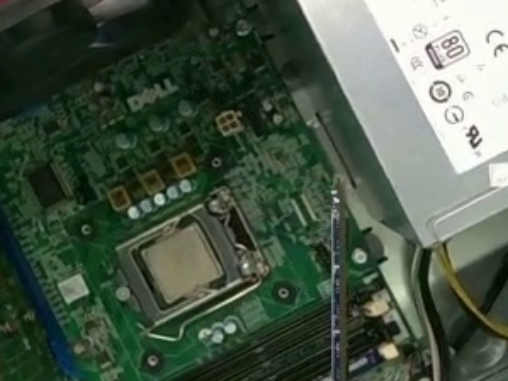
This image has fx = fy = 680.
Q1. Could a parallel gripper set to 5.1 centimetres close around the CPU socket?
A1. no

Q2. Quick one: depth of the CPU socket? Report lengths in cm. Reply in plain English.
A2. 33.9 centimetres.

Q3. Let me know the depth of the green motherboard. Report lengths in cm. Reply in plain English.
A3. Depth: 34.3 centimetres.

